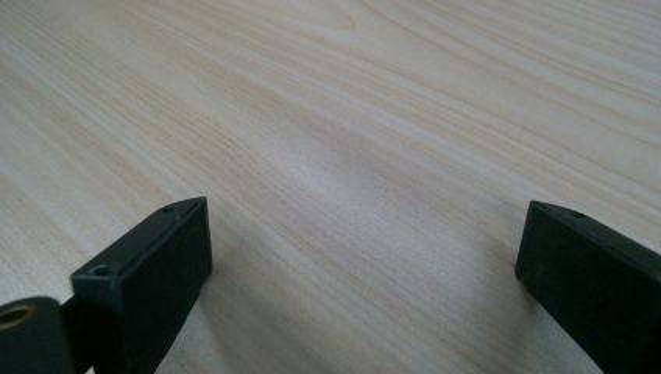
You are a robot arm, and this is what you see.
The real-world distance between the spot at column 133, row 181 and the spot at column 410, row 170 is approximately 9.3 cm.
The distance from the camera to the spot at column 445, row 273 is 9.8 cm.
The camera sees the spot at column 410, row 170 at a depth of 11.5 cm.
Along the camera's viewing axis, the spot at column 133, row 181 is 11.2 cm out.
